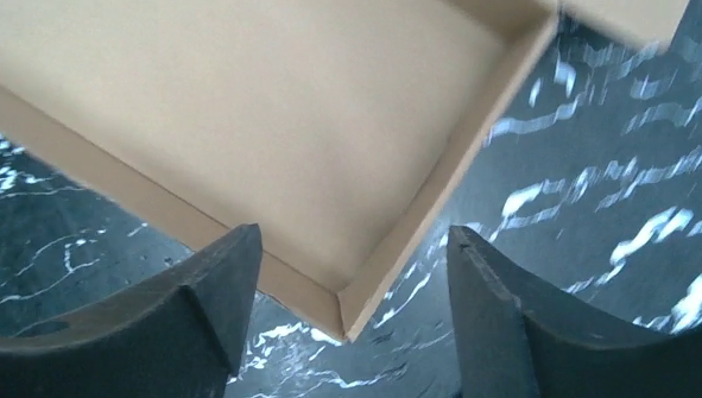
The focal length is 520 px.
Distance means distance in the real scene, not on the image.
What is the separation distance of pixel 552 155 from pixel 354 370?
0.567 ft

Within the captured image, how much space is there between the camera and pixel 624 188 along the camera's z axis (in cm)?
30.0

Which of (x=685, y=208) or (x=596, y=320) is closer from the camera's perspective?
(x=596, y=320)

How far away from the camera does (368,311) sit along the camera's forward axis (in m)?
0.24

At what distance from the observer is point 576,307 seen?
85 millimetres

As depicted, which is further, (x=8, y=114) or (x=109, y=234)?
(x=109, y=234)

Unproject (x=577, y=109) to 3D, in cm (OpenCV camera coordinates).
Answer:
(13.5, -5.3, 29.6)

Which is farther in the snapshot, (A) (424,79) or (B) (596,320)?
(A) (424,79)

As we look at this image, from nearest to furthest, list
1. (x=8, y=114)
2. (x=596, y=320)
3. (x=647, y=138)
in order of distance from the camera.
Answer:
(x=596, y=320)
(x=8, y=114)
(x=647, y=138)

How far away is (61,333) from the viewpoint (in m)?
0.07

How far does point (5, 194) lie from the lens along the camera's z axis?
30.0cm

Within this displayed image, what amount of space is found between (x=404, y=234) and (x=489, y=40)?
126 millimetres

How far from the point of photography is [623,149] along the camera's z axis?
0.30m

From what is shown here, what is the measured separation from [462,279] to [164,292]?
6.5 cm

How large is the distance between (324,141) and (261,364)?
0.442 feet

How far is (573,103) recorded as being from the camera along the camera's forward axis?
296 mm

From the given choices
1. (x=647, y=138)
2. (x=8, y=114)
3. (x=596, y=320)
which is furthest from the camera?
(x=647, y=138)

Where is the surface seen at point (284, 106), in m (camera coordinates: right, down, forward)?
(-0.038, -0.053, 0.295)

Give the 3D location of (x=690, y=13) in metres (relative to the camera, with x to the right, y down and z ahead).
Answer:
(0.204, -0.111, 0.291)

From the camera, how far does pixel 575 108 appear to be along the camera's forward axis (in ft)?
0.97

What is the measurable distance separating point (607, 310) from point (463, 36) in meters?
0.19

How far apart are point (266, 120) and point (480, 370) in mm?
221

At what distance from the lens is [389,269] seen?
24.3 centimetres
